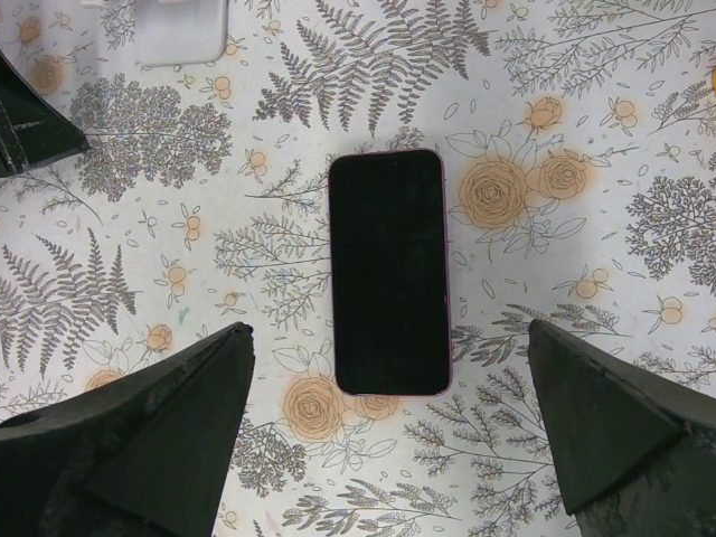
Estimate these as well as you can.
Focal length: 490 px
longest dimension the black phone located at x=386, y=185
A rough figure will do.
14 cm
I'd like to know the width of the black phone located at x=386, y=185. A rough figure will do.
7 cm
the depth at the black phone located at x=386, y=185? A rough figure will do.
29 cm
